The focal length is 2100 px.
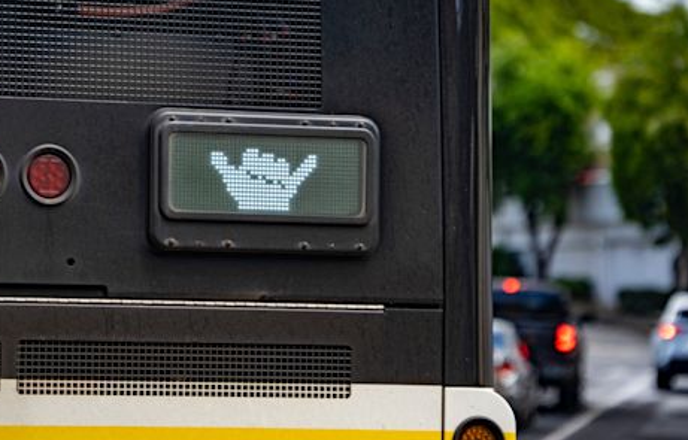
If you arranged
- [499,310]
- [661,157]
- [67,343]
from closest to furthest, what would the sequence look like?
[67,343], [499,310], [661,157]

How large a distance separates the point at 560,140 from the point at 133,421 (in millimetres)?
73700

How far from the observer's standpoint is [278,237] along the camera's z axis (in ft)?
17.8

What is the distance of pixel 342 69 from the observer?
556cm

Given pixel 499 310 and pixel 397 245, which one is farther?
pixel 499 310

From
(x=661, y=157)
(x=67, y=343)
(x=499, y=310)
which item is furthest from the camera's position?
(x=661, y=157)

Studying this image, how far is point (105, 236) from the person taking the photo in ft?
17.5

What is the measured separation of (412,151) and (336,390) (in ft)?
2.18

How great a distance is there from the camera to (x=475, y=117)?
5.60 m

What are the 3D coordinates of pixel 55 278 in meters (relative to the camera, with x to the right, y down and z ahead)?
(-0.73, 0.15, 5.30)

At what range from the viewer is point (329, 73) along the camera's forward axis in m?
5.56

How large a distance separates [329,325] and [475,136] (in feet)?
2.12

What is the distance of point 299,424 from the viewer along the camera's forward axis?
542 cm

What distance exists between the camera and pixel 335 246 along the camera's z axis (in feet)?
17.9

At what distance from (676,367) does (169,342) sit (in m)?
30.5

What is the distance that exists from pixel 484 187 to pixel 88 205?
42.1 inches

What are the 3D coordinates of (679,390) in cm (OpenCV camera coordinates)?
(589, 299, 3692)

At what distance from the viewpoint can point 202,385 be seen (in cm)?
536

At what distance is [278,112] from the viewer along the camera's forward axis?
5.50m

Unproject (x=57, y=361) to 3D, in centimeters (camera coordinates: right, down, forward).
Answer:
(-73, 36, 530)

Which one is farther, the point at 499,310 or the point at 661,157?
the point at 661,157

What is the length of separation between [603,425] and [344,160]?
76.3ft

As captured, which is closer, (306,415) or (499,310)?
(306,415)
